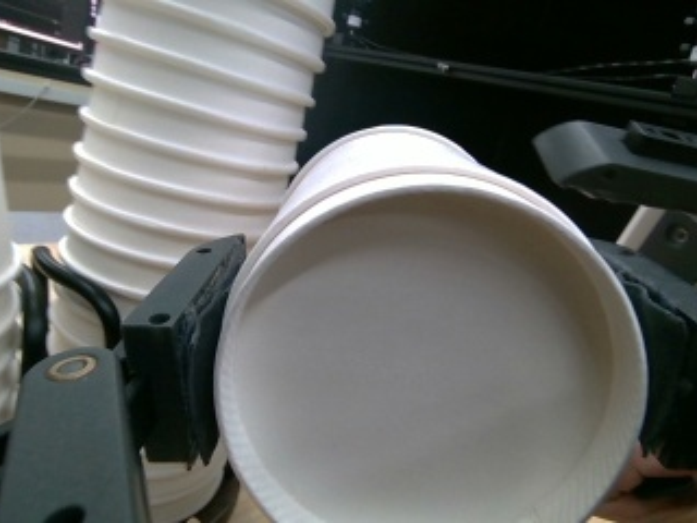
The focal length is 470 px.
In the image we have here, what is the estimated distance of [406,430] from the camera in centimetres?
8.4

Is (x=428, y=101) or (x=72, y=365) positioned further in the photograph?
(x=428, y=101)

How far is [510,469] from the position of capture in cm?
8.6

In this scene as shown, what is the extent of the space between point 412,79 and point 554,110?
394 millimetres

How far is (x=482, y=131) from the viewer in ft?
3.821

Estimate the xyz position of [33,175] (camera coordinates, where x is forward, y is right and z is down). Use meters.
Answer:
(1.470, -0.969, -0.265)

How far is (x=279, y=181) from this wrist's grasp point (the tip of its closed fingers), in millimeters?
97

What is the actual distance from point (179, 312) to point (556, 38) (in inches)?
47.52

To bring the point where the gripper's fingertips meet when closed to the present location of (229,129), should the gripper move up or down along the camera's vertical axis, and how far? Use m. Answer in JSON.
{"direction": "up", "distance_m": 0.054}

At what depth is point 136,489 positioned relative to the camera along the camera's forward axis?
51mm

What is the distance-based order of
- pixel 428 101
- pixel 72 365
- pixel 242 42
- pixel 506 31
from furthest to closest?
pixel 428 101 > pixel 506 31 > pixel 242 42 > pixel 72 365

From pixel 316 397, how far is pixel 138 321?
3.2 centimetres

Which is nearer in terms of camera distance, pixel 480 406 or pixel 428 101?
pixel 480 406

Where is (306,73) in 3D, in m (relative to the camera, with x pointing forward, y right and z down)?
(0.184, -0.016, -0.073)

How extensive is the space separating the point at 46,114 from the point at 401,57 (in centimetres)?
106.9

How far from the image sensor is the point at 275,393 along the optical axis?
0.083 metres

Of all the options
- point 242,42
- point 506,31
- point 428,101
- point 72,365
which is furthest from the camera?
point 428,101

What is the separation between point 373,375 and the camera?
82 mm

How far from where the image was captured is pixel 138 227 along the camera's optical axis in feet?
0.553

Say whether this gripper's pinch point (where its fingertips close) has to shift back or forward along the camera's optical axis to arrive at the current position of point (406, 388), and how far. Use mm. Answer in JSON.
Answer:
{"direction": "back", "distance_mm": 31}

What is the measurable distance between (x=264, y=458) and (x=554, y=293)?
58 mm

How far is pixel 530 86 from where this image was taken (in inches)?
41.32

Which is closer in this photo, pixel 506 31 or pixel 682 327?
pixel 682 327

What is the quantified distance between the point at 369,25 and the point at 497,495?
144.6cm

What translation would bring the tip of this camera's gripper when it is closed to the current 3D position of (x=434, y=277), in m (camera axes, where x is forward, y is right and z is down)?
(-0.034, 0.002, -0.005)

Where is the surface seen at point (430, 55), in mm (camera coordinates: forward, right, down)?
(1245, 217, -545)

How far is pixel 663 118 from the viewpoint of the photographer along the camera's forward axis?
35.79 inches
